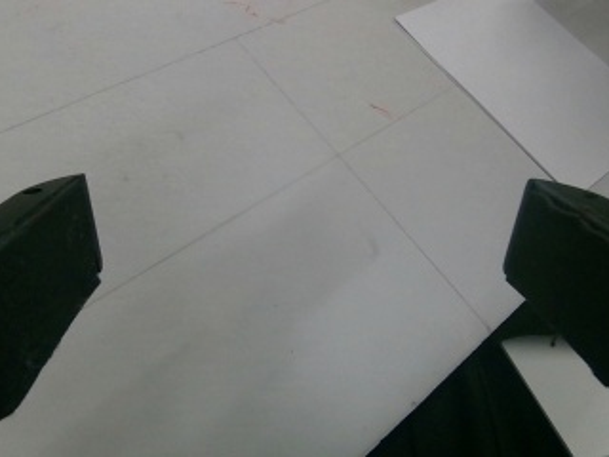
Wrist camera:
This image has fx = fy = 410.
Could you figure out which of point (467, 86) and point (206, 275) is farther away?
Point (467, 86)
I need to know: is point (86, 164) over 10 cm from the camera? Yes or no?
Yes
Please compare point (88, 77) and point (221, 341) and say which is nearer to the camera.
Point (221, 341)
What's the z-distance of point (398, 166) from the camera?
22 cm
Point (309, 303) is how far from the camera?
17 cm
Now find how far point (309, 303) is from point (398, 166).
9 cm
Quick check: how far is point (206, 275) from point (221, 341)?
3 cm
